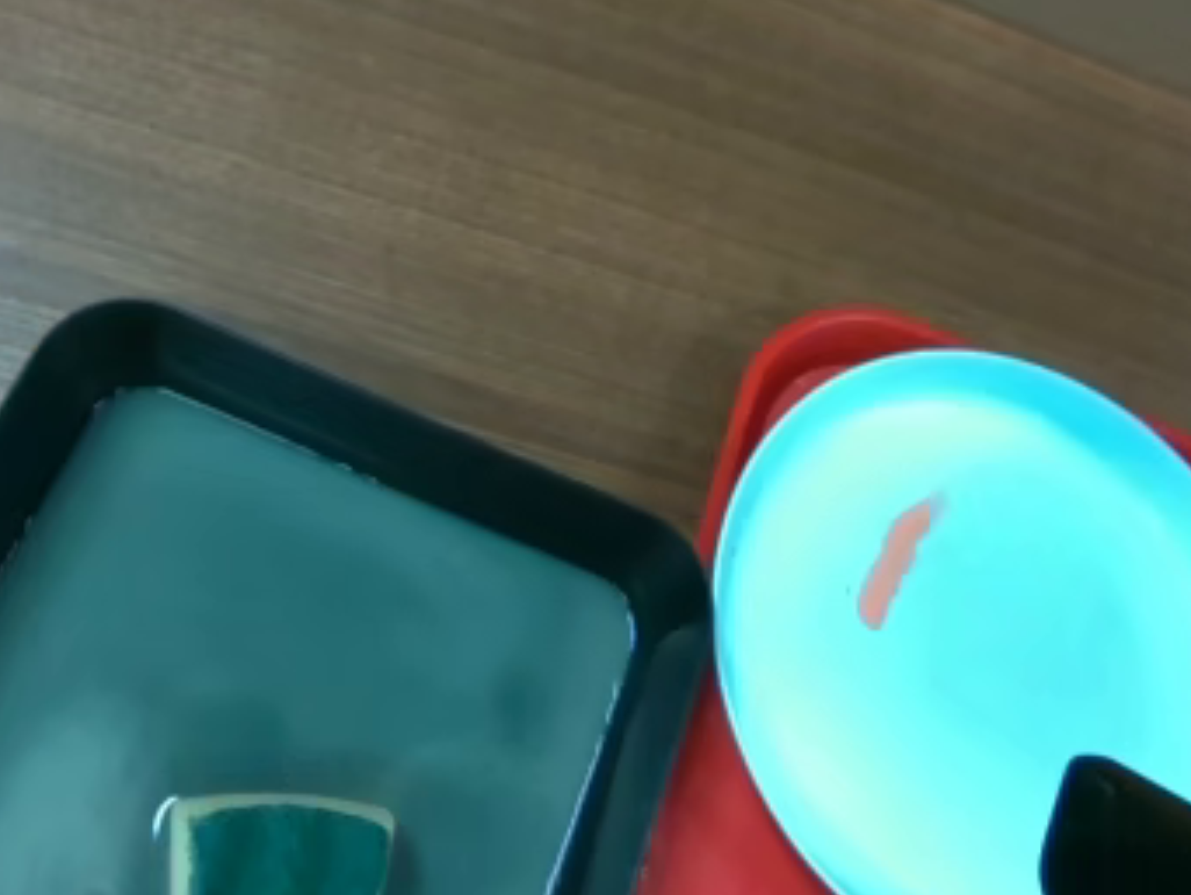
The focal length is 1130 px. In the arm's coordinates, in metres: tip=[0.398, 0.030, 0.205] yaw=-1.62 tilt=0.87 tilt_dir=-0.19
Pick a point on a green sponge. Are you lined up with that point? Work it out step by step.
Green sponge: pixel (280, 854)
Going straight down, the gripper lands at: (339, 868)
Error right in the image ~ -0.014 m
Error up in the image ~ 0.002 m
Image right, in the arm's axes = (cos(yaw), sin(yaw)) = (cos(-1.62), sin(-1.62)) = (-0.049, -0.999)
Image up, in the arm's axes = (-sin(yaw), cos(yaw)) = (0.999, -0.049)
Move = error right * image right + error up * image up = -0.014 * (-0.049, -0.999) + 0.002 * (0.999, -0.049) = (0.003, 0.014) m
Target = tip + move = (0.398, 0.030) + (0.003, 0.014) = (0.401, 0.044) m
Distance to move = sqrt(0.003**2 + 0.014**2) = 0.014 m
Lined up (within 0.02 m)? 0.014 < 0.02, so yes
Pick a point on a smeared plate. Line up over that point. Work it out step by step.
Smeared plate: pixel (966, 506)
Going straight down, the gripper lands at: (339, 868)
Error right in the image ~ 0.193 m
Error up in the image ~ 0.111 m
Image right, in the arm's axes = (cos(yaw), sin(yaw)) = (cos(-1.62), sin(-1.62)) = (-0.049, -0.999)
Image up, in the arm's axes = (-sin(yaw), cos(yaw)) = (0.999, -0.049)
Move = error right * image right + error up * image up = 0.193 * (-0.049, -0.999) + 0.111 * (0.999, -0.049) = (0.101, -0.198) m
Target = tip + move = (0.398, 0.030) + (0.101, -0.198) = (0.499, -0.168) m
Distance to move = sqrt(0.101**2 + (-0.198)**2) = 0.222 m
Already lined up (within 0.02 m)? 0.222 >= 0.02, so no
